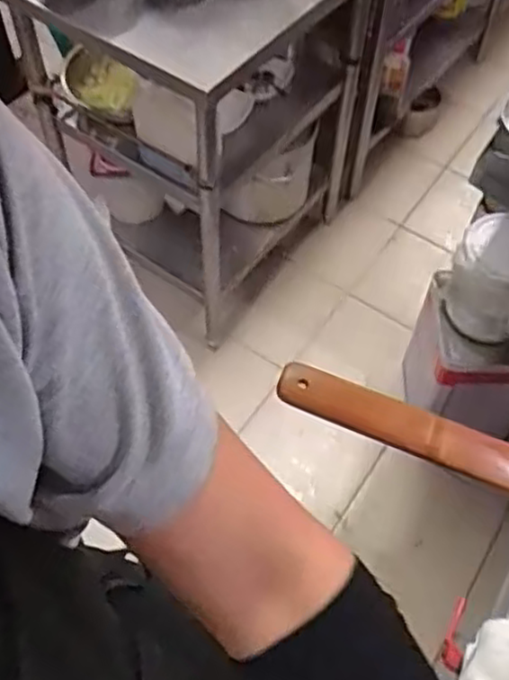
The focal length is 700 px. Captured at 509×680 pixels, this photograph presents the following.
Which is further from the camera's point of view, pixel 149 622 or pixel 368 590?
pixel 149 622

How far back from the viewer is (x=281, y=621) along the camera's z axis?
1.177 ft

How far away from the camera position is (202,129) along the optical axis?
4.050 ft

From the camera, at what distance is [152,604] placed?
59.3 cm

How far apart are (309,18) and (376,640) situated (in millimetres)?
1390

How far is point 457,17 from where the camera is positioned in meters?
2.19

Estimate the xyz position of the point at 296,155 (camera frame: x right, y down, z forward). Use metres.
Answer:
(0.097, -0.427, 1.594)

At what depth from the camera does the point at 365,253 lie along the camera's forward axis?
2.01 metres

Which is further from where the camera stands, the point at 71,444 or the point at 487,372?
the point at 487,372

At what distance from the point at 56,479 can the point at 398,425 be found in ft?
1.23

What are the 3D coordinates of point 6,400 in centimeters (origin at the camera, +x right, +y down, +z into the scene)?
(-8.5, 2.0, 24.8)

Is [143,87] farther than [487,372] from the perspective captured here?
No

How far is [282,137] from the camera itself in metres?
1.46

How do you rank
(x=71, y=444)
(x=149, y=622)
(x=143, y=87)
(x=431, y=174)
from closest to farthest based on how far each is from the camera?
(x=71, y=444) < (x=149, y=622) < (x=143, y=87) < (x=431, y=174)

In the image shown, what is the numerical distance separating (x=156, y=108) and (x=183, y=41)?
0.18 metres

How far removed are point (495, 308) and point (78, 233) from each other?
1.16 m

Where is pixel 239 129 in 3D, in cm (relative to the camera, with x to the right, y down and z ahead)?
(-3.2, -46.0, 151.1)

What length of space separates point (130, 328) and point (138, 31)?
1.05 m

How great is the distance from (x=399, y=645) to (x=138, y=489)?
0.572 feet

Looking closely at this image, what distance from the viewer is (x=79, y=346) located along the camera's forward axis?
0.27m

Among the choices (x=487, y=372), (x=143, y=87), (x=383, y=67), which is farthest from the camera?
(x=383, y=67)

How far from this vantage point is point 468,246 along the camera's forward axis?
132.4 centimetres

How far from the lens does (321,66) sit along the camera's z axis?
5.703 feet
